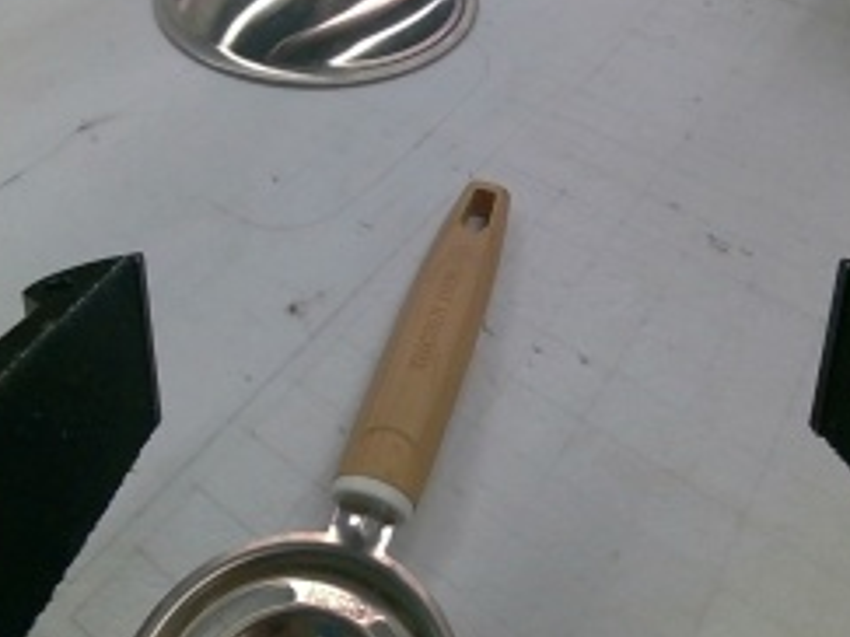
width of the handle located at <407, 411> in cm?
Answer:
2.1
